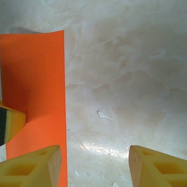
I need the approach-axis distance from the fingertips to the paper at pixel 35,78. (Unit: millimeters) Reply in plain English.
Ignoring sideways offset, the paper at pixel 35,78 is ahead of the fingertips along the gripper's pointing direction by 113 millimeters.

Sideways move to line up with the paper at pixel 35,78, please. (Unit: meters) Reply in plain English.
Laterally, the paper at pixel 35,78 lies away from the gripper tips by 0.073 meters left.

